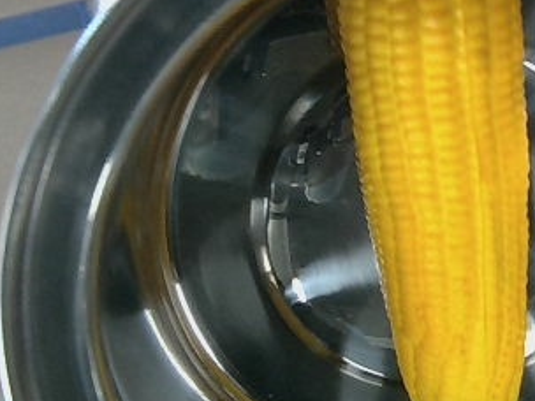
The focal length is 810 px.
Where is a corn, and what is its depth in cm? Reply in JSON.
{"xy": [426, 7], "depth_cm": 21.2}
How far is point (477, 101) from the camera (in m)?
0.22
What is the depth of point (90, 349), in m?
0.20
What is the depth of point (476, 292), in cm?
24.1
